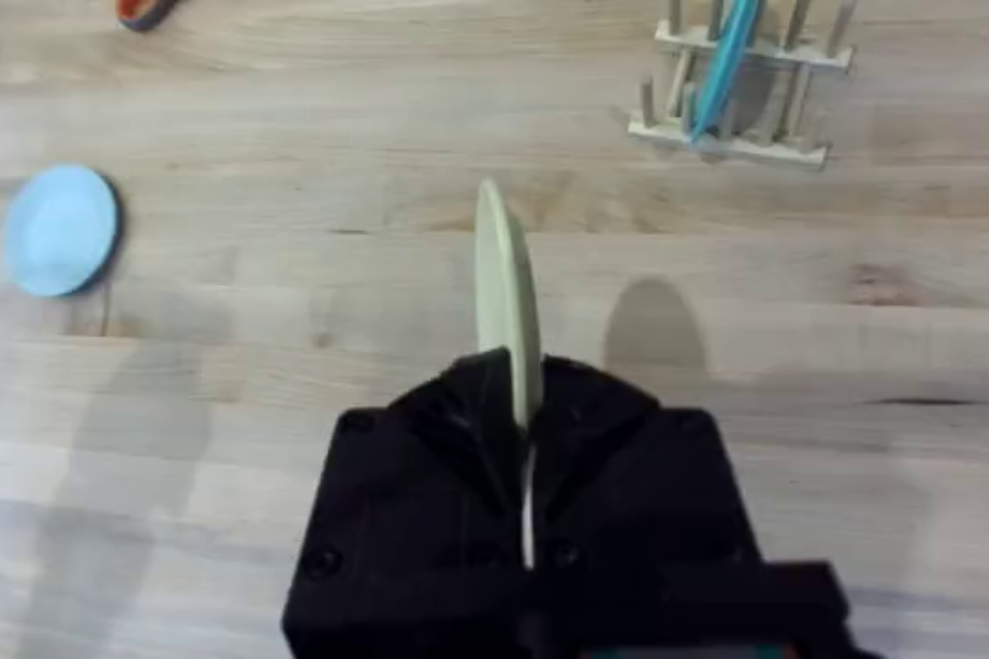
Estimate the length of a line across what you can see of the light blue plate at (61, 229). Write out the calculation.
Physical size ≈ 11.7 cm
Opposite edges: (64, 163), (64, 295)
Size in the image = 295 - 163 = 132 px
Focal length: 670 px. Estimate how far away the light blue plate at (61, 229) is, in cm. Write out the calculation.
Distance = focal length · physical size / size in the image = 670 · 11.7 / 132 = 59.4 cm
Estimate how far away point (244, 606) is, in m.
0.483
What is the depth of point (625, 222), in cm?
46.1
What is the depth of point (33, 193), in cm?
58.1
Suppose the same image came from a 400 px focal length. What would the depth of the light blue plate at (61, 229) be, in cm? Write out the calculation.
Distance = focal length · physical size / size in the image = 400 · 11.7 / 132 = 35.5 cm
